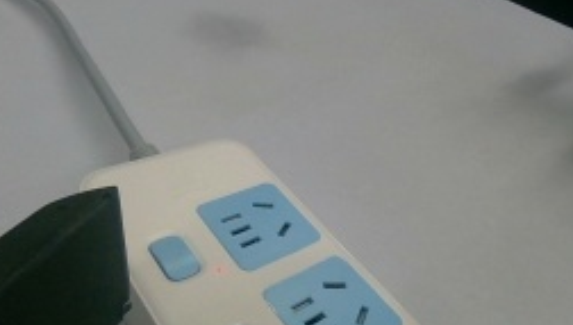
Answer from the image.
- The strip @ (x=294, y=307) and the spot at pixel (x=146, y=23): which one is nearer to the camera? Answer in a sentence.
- It looks like the strip @ (x=294, y=307) is nearer.
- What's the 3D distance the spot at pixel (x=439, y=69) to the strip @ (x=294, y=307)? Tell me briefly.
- About 281 mm.
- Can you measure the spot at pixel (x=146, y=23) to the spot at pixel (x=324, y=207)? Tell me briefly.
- Approximately 196 mm.
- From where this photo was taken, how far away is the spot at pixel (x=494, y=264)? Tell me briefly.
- Maybe 224 mm.
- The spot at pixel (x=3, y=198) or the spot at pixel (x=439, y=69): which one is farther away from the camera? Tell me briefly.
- Farther: the spot at pixel (x=439, y=69)
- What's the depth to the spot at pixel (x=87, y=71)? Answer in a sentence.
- The camera is 270 mm from the spot at pixel (x=87, y=71).
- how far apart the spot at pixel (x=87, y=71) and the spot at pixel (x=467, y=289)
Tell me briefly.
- About 220 mm, straight-line.
